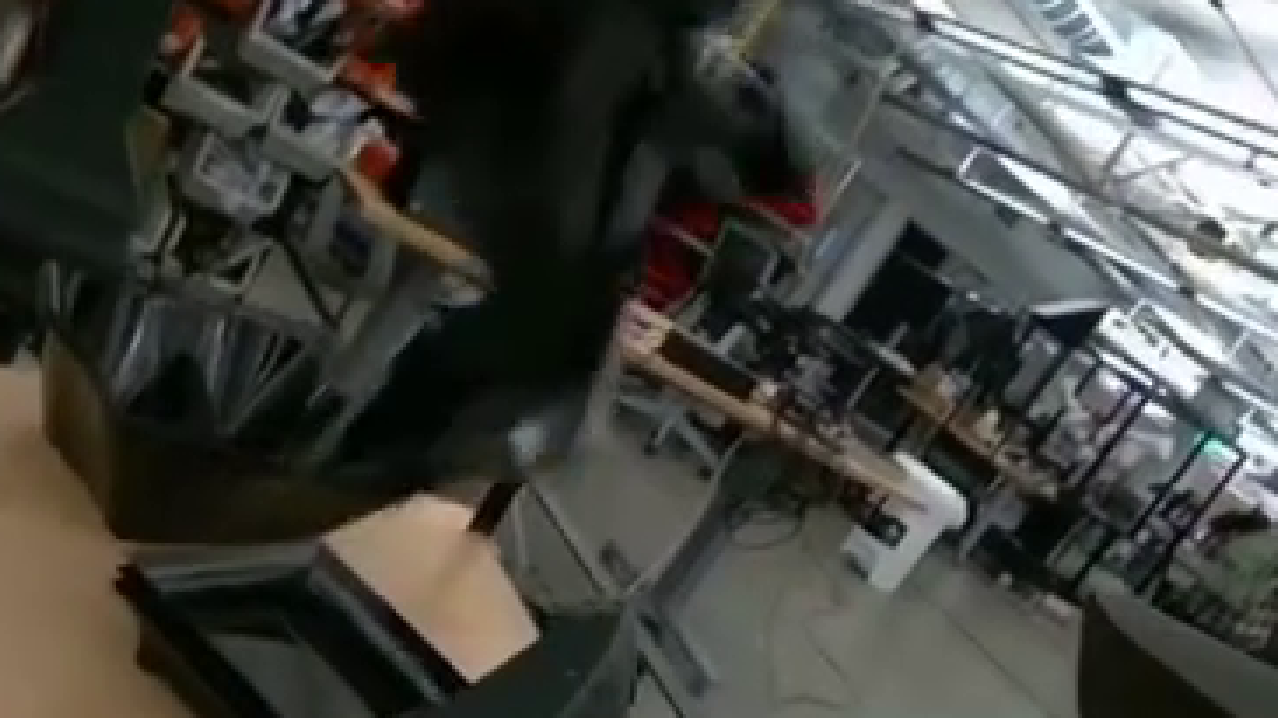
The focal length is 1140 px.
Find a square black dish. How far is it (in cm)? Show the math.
Position in the image: (285, 649)
Endpoints: (197, 714), (352, 573)
Size in pixels = √((352 − 197)² + (714 − 573)²) = 210 px
True size ≈ 4.8 cm
Distance from the camera = focal length × true size / size in pixels = 1140 × 4.8 / 210 = 26.1 cm
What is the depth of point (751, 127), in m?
0.288
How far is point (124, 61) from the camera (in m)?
0.475
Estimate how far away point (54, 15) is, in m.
0.464
